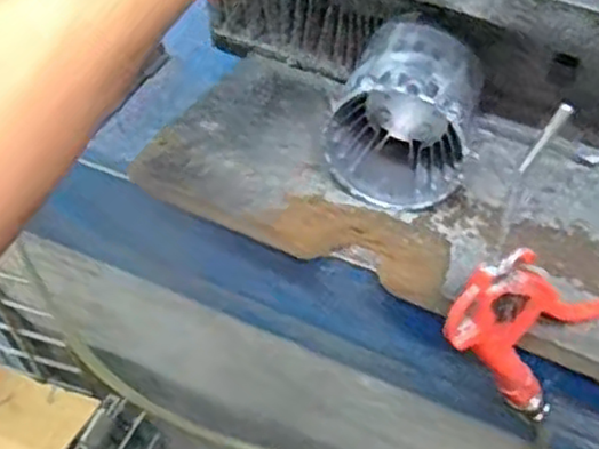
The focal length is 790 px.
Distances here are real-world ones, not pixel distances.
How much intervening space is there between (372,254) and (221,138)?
14.2 centimetres

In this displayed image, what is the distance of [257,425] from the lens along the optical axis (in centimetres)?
83.9

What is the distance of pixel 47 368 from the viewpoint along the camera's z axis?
79.7 centimetres

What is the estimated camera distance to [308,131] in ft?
1.853

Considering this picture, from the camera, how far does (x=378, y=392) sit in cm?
61.8

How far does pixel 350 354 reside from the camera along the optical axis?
0.605 m

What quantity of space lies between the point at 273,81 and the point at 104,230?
0.566 feet

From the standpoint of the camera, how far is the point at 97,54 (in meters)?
0.334

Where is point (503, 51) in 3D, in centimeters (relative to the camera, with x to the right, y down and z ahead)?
(15.0, -12.7, 57.3)

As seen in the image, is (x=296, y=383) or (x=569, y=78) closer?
(x=569, y=78)

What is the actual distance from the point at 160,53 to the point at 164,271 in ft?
0.933

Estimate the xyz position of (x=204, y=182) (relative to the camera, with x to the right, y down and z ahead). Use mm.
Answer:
(-64, -29, 540)

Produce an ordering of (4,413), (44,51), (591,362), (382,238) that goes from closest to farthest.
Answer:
(44,51) < (591,362) < (382,238) < (4,413)

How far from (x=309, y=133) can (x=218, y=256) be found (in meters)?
0.112

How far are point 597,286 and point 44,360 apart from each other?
54.5 centimetres

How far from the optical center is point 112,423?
0.813 m

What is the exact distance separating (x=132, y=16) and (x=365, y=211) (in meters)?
0.224

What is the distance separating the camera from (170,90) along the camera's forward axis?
2.668ft

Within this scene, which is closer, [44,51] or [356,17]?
[44,51]

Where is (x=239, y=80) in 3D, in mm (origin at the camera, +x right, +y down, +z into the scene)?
(-46, -111, 613)

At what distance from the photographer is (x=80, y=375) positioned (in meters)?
0.793

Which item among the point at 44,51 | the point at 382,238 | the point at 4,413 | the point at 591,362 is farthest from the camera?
the point at 4,413
